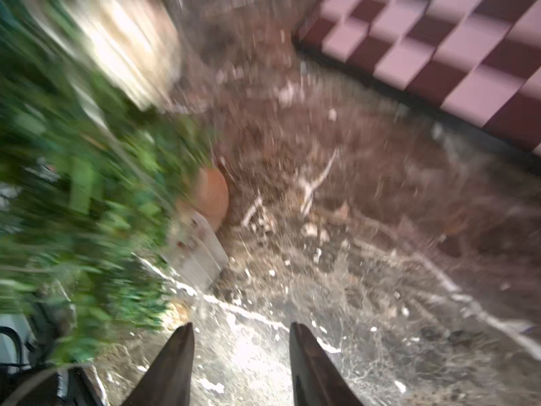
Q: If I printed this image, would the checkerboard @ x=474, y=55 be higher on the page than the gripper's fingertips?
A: yes
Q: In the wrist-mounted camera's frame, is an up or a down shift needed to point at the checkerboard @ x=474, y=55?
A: up
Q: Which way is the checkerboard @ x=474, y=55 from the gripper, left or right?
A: right
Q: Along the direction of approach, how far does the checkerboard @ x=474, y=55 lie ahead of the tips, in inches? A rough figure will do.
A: 6 inches
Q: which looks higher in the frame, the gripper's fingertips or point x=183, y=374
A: the gripper's fingertips
